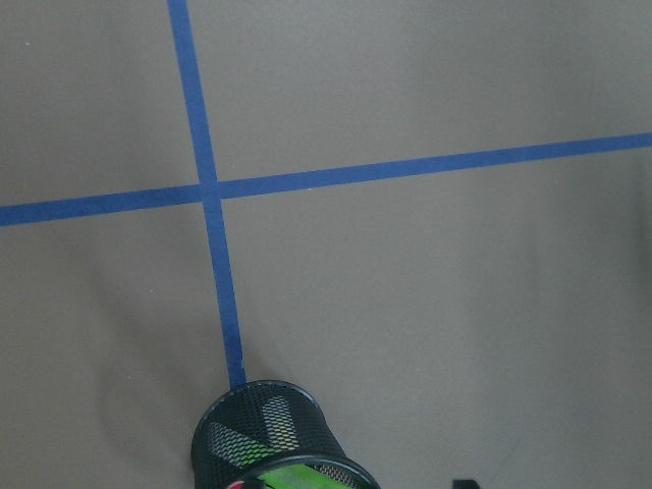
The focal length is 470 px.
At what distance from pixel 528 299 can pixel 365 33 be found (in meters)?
0.209

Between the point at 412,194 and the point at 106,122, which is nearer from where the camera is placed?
the point at 106,122

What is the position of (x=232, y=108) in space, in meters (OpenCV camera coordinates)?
(-0.053, -0.078, 0.267)

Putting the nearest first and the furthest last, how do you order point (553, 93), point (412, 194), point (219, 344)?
point (219, 344) < point (412, 194) < point (553, 93)

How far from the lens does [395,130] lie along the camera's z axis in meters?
0.295

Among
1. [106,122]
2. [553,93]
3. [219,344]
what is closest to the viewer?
[106,122]

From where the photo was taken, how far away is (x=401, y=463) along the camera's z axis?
1.037ft

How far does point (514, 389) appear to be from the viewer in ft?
1.102

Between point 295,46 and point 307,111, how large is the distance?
0.037 meters

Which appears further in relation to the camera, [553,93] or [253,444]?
[553,93]

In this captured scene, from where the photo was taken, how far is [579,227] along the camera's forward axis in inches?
13.39

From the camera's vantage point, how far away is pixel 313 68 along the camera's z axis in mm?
278

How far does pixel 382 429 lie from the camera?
0.310 metres

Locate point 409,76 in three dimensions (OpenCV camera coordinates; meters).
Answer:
(0.052, -0.106, 0.295)

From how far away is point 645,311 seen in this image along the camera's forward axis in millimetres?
364

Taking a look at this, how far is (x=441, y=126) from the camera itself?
0.304 metres

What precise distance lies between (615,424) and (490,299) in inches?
6.17

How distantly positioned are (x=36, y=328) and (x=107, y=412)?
0.060m

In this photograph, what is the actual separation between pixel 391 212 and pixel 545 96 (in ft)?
0.453

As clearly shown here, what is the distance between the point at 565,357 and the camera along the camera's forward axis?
346 millimetres

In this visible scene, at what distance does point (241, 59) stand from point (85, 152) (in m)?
0.099

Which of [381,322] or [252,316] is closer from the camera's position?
[252,316]

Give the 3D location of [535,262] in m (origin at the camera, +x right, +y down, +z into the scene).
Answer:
(0.147, 0.011, 0.332)
